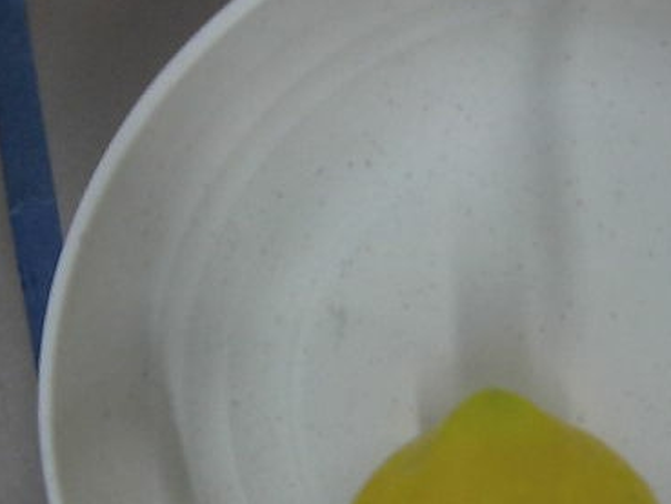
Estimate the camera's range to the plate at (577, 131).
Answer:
15.6 cm, roughly.
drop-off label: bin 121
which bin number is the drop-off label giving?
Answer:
the drop-off label says bin 121.
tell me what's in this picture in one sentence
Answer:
a yellow, lemon-like object with a greenish tip sits in a speckled white round dish, with a strip of blue tape on the grey surface beside it.
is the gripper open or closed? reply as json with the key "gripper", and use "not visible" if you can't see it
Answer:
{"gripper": "not visible"}
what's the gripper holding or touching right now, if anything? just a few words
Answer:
nothing that i can see
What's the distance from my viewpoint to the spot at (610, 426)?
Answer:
Maybe 16.8 cm.
